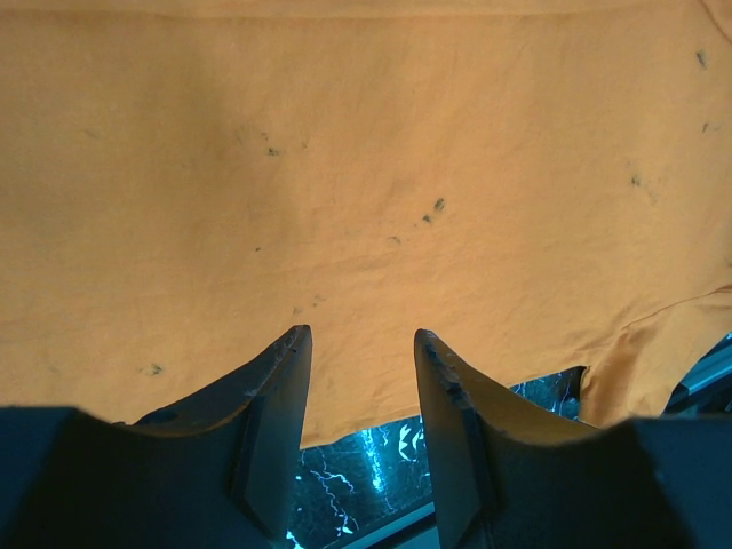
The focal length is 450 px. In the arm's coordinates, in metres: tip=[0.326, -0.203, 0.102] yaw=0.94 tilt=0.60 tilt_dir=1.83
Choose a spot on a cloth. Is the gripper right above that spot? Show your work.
Cloth: at (494, 174)
Going straight down, the gripper lands at: (294, 251)
Error right in the picture ≈ 0.115 m
Error up in the picture ≈ 0.032 m
Picture right, in the arm's axes = (cos(yaw), sin(yaw)) = (cos(0.94), sin(0.94)) = (0.590, 0.808)
Picture up, in the arm's axes = (-sin(yaw), cos(yaw)) = (-0.808, 0.590)
Move = error right · picture right + error up · picture up = 0.115 · (0.590, 0.808) + 0.032 · (-0.808, 0.590) = (0.042, 0.112) m
Target = tip + move = (0.326, -0.203) + (0.042, 0.112) = (0.368, -0.091) m
Length of the move = √(0.042² + 0.112²) = 0.120 m
Lined up (within 0.02 m)? 0.120 ≥ 0.02, so no
